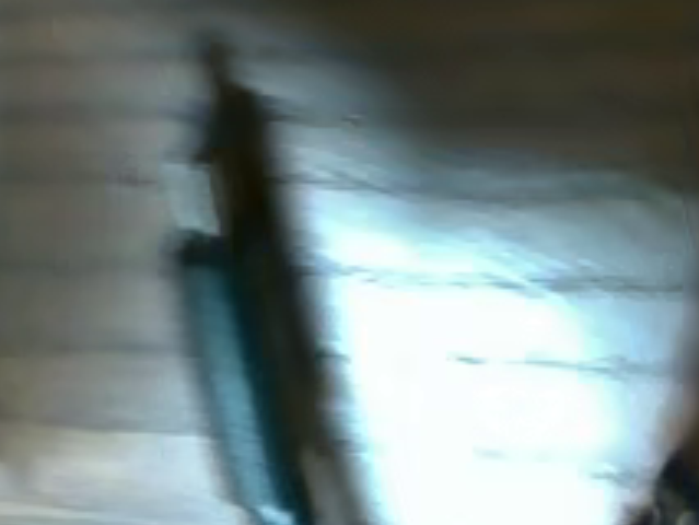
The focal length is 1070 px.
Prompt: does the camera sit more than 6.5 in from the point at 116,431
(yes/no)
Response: no

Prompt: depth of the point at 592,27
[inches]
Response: roughly 2.9 in

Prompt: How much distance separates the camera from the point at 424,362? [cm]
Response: roughly 9.1 cm

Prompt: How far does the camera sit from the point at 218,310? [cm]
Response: roughly 9.0 cm

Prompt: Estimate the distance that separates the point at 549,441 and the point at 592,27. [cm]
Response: roughly 3.8 cm

